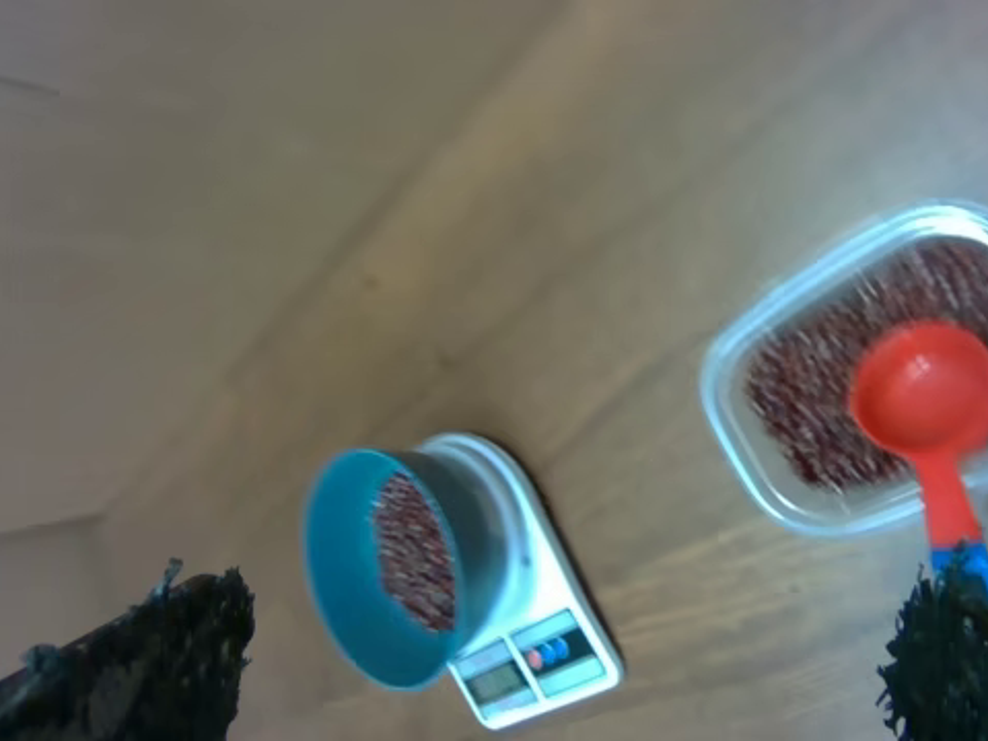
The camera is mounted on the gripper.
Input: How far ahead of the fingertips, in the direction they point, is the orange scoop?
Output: 20.3 cm
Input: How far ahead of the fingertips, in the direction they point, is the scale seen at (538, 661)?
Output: 28.5 cm
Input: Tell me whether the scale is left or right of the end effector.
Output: left
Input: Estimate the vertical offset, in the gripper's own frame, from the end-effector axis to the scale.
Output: down by 33.0 cm
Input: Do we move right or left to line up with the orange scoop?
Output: right
